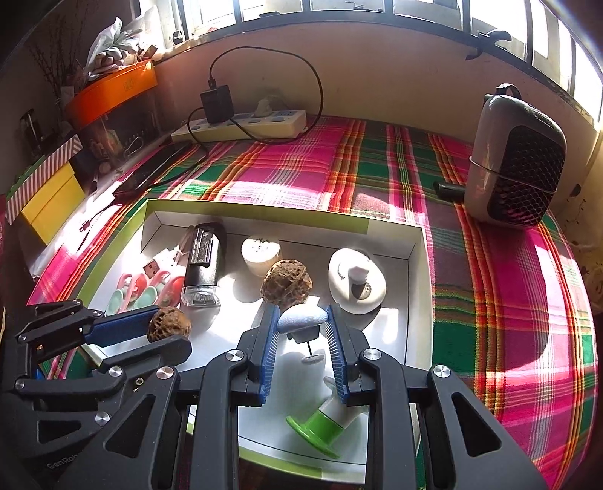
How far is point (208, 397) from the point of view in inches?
2.22

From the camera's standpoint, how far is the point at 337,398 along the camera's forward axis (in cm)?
8.9

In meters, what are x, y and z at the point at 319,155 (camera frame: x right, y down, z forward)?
(0.025, -0.122, 0.274)

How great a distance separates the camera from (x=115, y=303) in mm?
129

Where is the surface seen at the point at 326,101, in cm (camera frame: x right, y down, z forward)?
(4.9, -28.1, 36.4)

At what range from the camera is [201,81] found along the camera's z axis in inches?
14.77

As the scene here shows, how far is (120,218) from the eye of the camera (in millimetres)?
237

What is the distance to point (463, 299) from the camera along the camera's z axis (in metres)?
0.137

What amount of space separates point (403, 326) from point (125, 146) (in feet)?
1.968

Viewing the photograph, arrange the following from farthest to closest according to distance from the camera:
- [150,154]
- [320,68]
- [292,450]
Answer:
1. [150,154]
2. [320,68]
3. [292,450]

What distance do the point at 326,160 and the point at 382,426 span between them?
27.2 centimetres

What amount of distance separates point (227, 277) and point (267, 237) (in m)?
0.042

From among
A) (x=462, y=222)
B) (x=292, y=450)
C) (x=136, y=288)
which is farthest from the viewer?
(x=462, y=222)

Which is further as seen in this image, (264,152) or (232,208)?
(264,152)

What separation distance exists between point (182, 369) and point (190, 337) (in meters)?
0.023

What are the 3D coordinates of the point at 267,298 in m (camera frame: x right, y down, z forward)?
(-0.019, 0.027, 0.133)

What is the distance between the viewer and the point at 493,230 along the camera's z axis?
0.576 ft

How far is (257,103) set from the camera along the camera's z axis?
39.8 cm

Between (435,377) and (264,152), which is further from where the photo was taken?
(264,152)

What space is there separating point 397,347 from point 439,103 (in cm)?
40.4

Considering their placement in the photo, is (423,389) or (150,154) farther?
(150,154)

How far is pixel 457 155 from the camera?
27.7 centimetres

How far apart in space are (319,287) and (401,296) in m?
0.056
